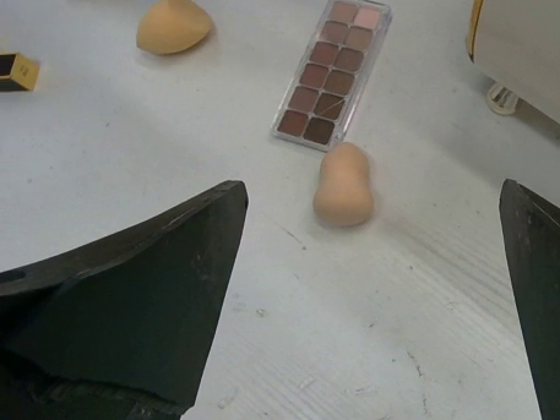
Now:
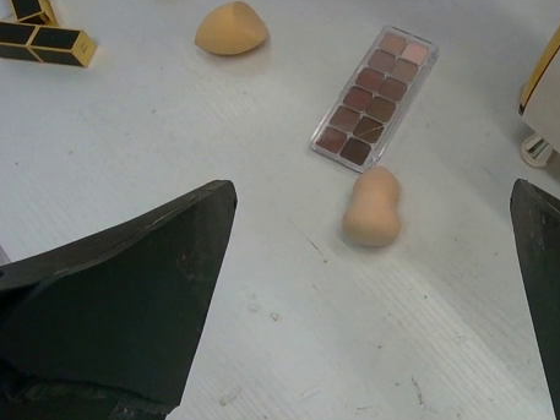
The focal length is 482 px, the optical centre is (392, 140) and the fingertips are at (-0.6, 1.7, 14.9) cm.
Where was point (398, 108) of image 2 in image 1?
[357, 78]
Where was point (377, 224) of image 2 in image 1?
[349, 203]
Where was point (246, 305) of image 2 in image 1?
[231, 305]
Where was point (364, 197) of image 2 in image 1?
[333, 177]
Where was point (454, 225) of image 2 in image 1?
[430, 190]
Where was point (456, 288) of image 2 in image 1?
[441, 254]
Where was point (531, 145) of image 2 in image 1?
[495, 93]
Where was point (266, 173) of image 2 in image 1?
[231, 168]
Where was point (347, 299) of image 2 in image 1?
[331, 283]
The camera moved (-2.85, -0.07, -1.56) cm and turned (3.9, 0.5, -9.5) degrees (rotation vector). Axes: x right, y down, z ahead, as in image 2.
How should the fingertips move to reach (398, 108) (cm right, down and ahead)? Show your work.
Match in image 1: (357, 78)
Lens distortion: small
Without the rotation = (357, 78) rotated by (-3.9, -0.5, 9.5) degrees = (361, 106)
Shift in x = 361 − 398 = -37 px
Pixels from centre = 361 − 392 = -31 px
Depth = (focal length × move right − pixels from centre × move ahead) / shift = (482 × (-2.85) − (-31) × (-1.56)) / (-37) = (-1373.7 − 48.36) / (-37) = -1422.06 / (-37) = 38.4 cm
Right of the camera = (x − centre x) × depth / focal length = (398 − 392) × 38.4 / 482 = 0.5 cm
Down from the camera = (y − centre y) × depth / focal length = (108 − 140) × 38.4 / 482 = -2.5 cm
Offset = (right, down, depth) − fingertips = (0.5, -2.5, 38.4) − (-0.6, 1.7, 14.9) = (1.1, -4.2, 23.5) cm
Between the fingers? no
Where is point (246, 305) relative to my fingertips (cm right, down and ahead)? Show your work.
Match in image 1: (231, 305)
Lens distortion: small
Without the rotation = (231, 305) rotated by (-3.9, -0.5, 9.5) degrees = (194, 313)
Shift in x = 194 − 246 = -52 px
Pixels from centre = 194 − 392 = -198 px
Depth = (focal length × move right − pixels from centre × move ahead) / shift = (482 × (-2.85) − (-198) × (-1.56)) / (-52) = (-1373.7 − 308.88) / (-52) = -1682.58 / (-52) = 32.4 cm
Right of the camera = (x − centre x) × depth / focal length = (246 − 392) × 32.4 / 482 = -9.8 cm
Down from the camera = (y − centre y) × depth / focal length = (305 − 140) × 32.4 / 482 = 11.1 cm
Offset = (right, down, depth) − fingertips = (-9.8, 11.1, 32.4) − (-0.6, 1.7, 14.9) = (-9.2, 9.4, 17.5) cm
Between the fingers? no
